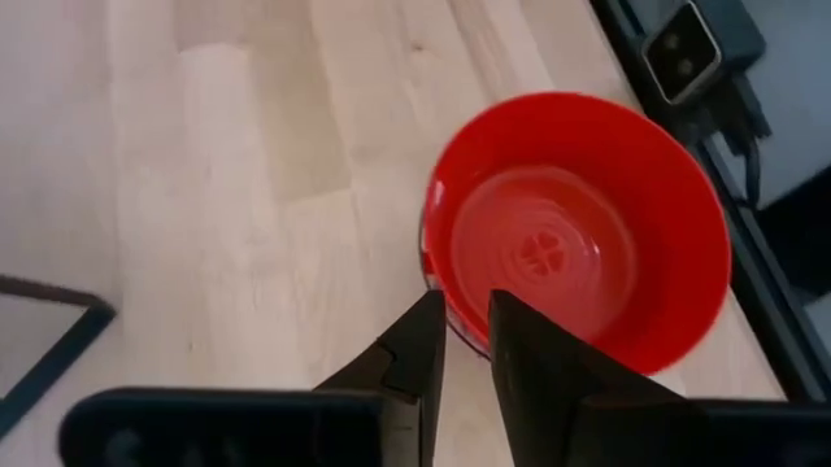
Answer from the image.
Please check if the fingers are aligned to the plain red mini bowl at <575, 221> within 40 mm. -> no
